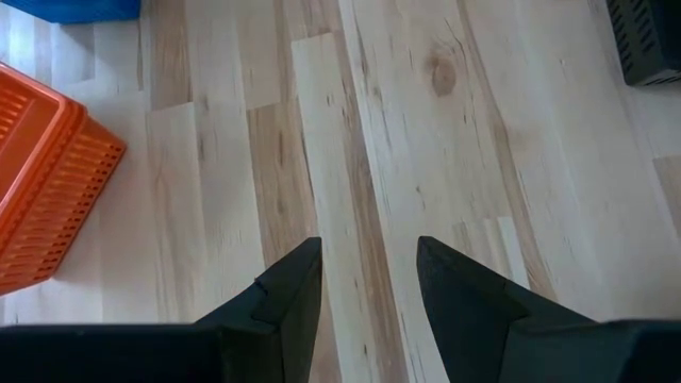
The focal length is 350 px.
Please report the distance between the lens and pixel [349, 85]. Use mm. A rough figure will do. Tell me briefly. About 269 mm from the camera.
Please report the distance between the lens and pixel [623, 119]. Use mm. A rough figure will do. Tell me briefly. About 234 mm from the camera.
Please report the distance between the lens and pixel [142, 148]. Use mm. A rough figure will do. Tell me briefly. About 288 mm from the camera.
